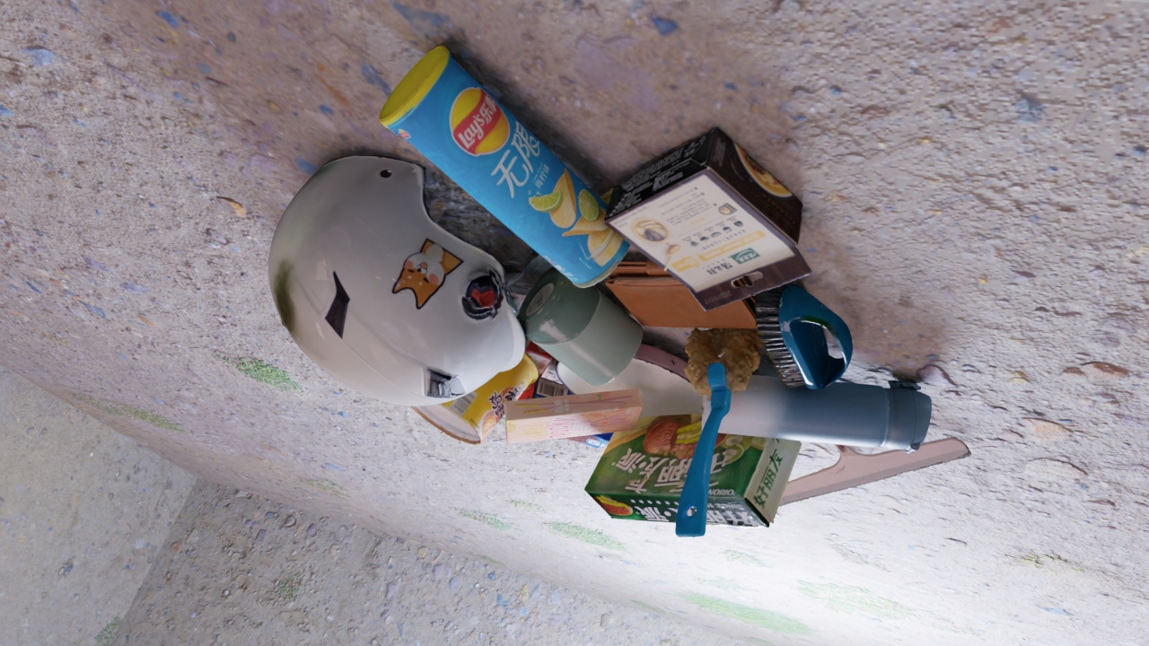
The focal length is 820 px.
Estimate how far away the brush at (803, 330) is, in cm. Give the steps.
Edges: (796, 283), (796, 387)
Physical size parallel to the image plane ≈ 9.5 cm
Size in the image = 387 − 283 = 104 px
Distance = focal length × physical size ÷ size in the image = 820 × 9.5 ÷ 104 = 74.9 cm
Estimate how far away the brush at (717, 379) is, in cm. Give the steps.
Edges: (713, 328), (702, 535)
Physical size parallel to the image plane ≈ 18.8 cm
Size in the image = √((713 − 702)² + (535 − 328)²) = 207 px
Distance = focal length × physical size ÷ size in the image = 820 × 18.8 ÷ 207 = 74.5 cm
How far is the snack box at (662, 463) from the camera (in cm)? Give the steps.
Edges: (596, 464), (790, 477)
Physical size parallel to the image plane ≈ 22.1 cm
Size in the image = √((790 − 596)² + (477 − 464)²) = 194 px
Distance = focal length × physical size ÷ size in the image = 820 × 22.1 ÷ 194 = 93.4 cm
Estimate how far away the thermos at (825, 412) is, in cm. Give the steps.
Edges: (731, 400), (931, 417)
Physical size parallel to the image plane ≈ 20.2 cm
Size in the image = √((931 − 731)² + (417 − 400)²) = 201 px
Distance = focal length × physical size ÷ size in the image = 820 × 20.2 ÷ 201 = 82.4 cm
